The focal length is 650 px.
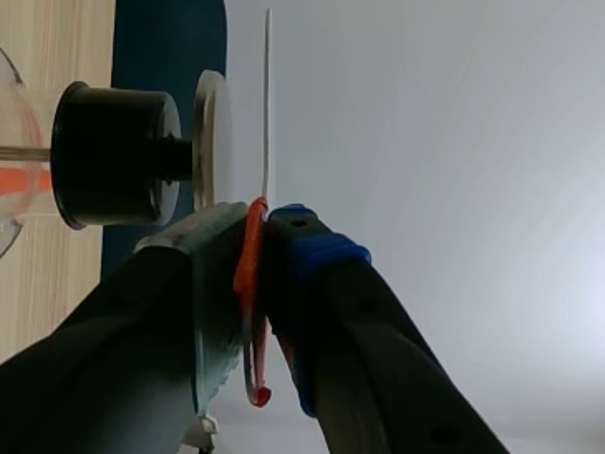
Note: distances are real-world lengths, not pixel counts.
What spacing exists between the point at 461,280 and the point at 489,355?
41.9 cm

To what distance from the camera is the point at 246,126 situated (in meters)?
1.247

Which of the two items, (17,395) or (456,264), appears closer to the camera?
(17,395)

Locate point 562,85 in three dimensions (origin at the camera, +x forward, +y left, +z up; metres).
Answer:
(1.132, -0.463, 0.252)

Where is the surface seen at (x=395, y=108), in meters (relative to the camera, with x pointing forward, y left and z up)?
(1.195, -0.172, 0.220)

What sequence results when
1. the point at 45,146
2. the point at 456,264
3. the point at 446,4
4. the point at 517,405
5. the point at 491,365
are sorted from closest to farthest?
the point at 45,146 → the point at 446,4 → the point at 456,264 → the point at 491,365 → the point at 517,405

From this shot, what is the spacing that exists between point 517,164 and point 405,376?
129.1 centimetres

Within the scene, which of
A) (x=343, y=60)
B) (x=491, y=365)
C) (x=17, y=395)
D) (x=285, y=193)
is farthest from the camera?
(x=491, y=365)

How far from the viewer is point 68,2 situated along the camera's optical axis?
1.470 feet

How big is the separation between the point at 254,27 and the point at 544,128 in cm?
57.3

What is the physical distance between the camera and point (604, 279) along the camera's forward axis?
1.567 meters

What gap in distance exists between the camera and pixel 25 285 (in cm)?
40.8

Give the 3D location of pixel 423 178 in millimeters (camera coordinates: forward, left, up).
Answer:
(1331, -249, 101)

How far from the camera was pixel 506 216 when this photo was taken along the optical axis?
140.9cm

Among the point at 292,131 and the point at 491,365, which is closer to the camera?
the point at 292,131

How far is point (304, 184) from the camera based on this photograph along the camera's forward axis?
4.491 ft

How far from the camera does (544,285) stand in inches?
63.19

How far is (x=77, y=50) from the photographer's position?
1.530 ft

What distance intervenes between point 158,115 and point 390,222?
1.308 meters

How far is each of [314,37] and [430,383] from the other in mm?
1069

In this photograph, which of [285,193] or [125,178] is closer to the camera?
[125,178]

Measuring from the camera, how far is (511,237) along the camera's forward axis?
1467mm

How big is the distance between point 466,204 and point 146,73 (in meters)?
0.927
